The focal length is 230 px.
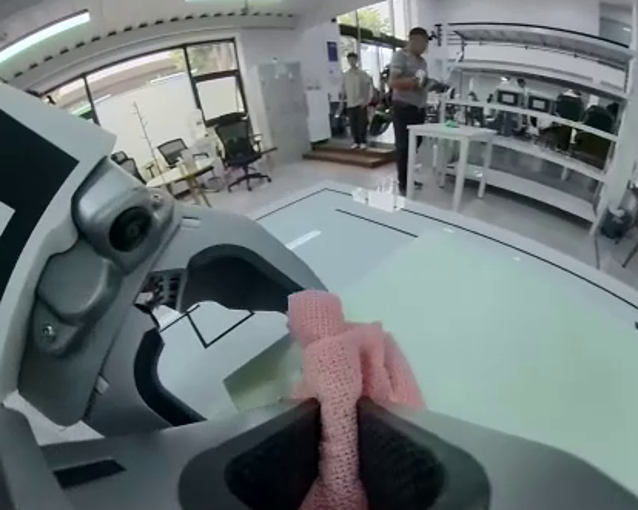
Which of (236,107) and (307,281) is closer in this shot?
(307,281)

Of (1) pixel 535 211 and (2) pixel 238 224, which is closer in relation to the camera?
(2) pixel 238 224

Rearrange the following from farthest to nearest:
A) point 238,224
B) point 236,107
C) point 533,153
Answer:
point 236,107, point 533,153, point 238,224

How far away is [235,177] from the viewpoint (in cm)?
360.6

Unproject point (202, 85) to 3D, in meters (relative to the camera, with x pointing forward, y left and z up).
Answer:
(3.382, 1.977, 2.882)

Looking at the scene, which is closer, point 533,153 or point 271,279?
point 271,279

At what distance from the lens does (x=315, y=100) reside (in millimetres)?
4272

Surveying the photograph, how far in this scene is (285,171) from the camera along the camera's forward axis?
3808 millimetres

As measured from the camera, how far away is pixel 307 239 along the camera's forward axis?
380 millimetres

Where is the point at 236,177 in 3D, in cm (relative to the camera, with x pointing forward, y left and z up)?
(360.3, 130.6, 123.1)

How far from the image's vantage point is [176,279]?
0.361 feet

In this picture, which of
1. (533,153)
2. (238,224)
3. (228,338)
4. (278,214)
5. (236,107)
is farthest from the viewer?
(236,107)

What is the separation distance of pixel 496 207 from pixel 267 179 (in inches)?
120.70

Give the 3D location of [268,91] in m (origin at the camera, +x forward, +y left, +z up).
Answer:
(3.636, 0.883, 2.802)

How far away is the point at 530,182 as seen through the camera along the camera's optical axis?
7.307 ft

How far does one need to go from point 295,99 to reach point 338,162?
1519mm

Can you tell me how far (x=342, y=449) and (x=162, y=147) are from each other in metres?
4.112

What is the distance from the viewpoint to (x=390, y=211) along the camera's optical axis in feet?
1.371

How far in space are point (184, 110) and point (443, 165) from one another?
396.3 centimetres

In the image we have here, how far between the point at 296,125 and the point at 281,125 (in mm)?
342

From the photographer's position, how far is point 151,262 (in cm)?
9.6

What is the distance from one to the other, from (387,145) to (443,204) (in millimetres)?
2096

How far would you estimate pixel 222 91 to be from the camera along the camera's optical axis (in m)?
3.649
